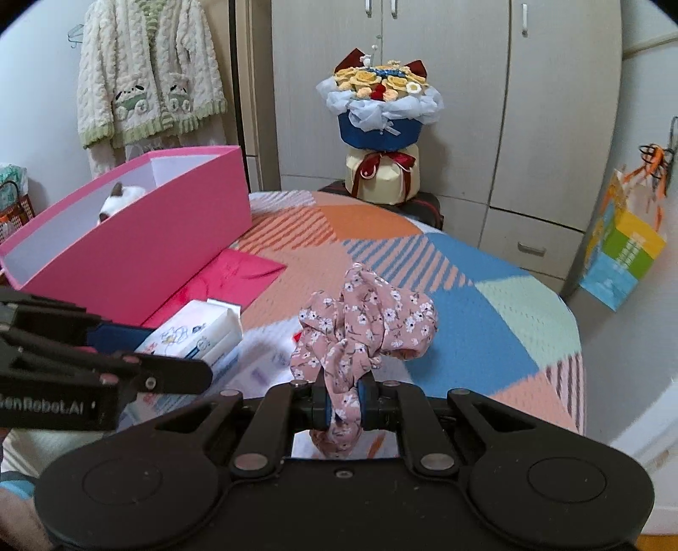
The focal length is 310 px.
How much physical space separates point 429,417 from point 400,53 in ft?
3.014

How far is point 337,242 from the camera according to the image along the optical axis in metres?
0.375

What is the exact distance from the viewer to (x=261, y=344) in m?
0.248

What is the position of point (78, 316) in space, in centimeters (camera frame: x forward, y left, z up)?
(12.8, 14.5, -1.0)

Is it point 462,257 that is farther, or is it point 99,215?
point 462,257

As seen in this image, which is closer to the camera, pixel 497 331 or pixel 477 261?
pixel 497 331

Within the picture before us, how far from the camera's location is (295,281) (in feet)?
1.025

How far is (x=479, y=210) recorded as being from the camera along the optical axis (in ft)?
2.864

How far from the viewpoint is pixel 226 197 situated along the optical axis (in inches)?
12.96

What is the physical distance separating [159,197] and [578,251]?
1.091 meters

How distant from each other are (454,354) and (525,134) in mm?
775

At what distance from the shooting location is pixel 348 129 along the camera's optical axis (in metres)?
0.628

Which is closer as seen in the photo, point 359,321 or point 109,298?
point 359,321

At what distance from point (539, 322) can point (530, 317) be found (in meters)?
0.011

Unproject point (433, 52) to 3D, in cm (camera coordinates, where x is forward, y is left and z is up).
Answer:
(62.8, -23.9, 65.7)

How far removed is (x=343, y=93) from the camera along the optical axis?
1.831 feet

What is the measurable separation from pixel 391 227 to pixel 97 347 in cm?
37.1

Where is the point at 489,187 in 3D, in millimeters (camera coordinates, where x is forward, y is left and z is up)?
(816, -428, 328)

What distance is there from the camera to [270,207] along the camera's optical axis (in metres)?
0.472

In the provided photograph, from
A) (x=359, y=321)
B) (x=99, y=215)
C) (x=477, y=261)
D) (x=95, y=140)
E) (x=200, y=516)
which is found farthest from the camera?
(x=95, y=140)

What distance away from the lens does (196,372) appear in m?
0.137

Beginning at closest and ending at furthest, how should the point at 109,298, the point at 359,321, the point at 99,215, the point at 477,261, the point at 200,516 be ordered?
the point at 200,516 → the point at 359,321 → the point at 109,298 → the point at 99,215 → the point at 477,261

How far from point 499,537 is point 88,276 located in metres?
0.285
